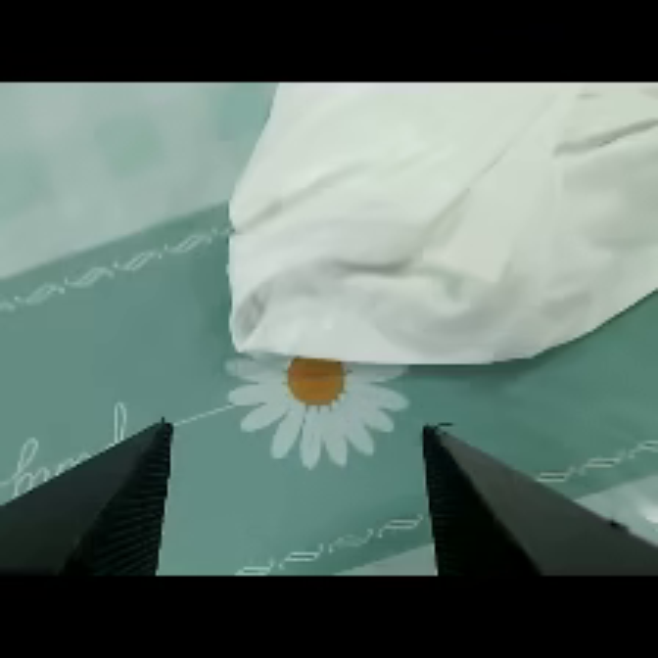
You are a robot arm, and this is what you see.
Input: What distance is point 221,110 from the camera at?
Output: That's 45.9 cm.
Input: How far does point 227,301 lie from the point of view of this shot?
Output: That's 45.9 cm.
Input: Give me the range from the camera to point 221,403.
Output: 46.3 cm or so.
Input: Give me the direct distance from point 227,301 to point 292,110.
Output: Close to 13.1 cm.
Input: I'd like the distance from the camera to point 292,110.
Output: The camera is 45.9 cm from point 292,110.
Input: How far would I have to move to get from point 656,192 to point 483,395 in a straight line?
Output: Looks like 17.2 cm.
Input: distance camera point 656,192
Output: 45.6 cm, roughly.
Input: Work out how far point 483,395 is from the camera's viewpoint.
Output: 46.1 cm, roughly.
